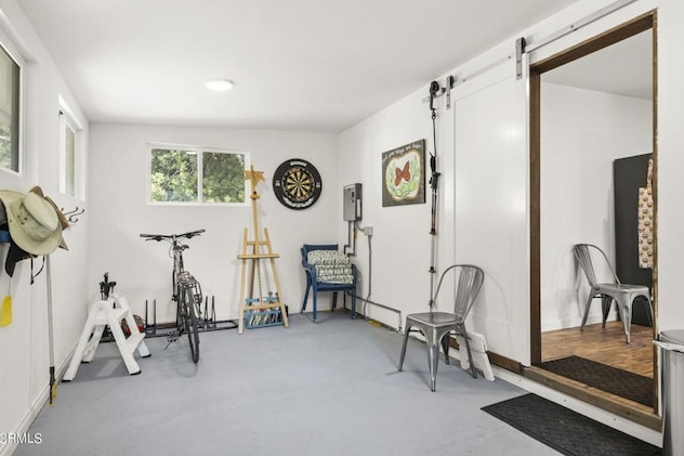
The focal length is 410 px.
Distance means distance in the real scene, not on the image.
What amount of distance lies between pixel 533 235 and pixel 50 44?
3.81 m

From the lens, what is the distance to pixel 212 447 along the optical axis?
7.38 ft

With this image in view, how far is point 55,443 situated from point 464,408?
2.45 metres

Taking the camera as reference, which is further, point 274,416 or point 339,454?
point 274,416

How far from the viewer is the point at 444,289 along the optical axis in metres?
3.85

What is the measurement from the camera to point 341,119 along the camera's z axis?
534 centimetres

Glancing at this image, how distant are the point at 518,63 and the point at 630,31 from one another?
2.39 feet

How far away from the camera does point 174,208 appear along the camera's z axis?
5.39 meters

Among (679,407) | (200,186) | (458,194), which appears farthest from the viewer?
(200,186)

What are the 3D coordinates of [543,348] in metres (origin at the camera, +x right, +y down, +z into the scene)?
(1.79, 1.07, 3.64)

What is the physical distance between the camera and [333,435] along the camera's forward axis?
237cm

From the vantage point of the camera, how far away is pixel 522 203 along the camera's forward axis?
9.89ft

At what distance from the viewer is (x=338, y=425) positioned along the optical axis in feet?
8.20

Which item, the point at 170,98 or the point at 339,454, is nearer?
the point at 339,454

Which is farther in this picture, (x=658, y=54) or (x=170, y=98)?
(x=170, y=98)

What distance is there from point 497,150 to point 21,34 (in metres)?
3.32

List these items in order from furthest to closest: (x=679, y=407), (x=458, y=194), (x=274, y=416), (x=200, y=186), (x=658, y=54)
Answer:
1. (x=200, y=186)
2. (x=458, y=194)
3. (x=274, y=416)
4. (x=658, y=54)
5. (x=679, y=407)

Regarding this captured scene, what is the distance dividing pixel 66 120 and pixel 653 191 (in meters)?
5.02

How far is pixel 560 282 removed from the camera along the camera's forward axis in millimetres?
4398

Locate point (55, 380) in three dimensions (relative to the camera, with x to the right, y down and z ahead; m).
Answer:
(-2.17, 1.16, 3.11)

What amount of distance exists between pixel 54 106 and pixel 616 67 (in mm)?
4837

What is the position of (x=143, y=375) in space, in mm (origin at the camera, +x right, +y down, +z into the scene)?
(-1655, 1226, 3420)

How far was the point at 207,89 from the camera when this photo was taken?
13.3ft
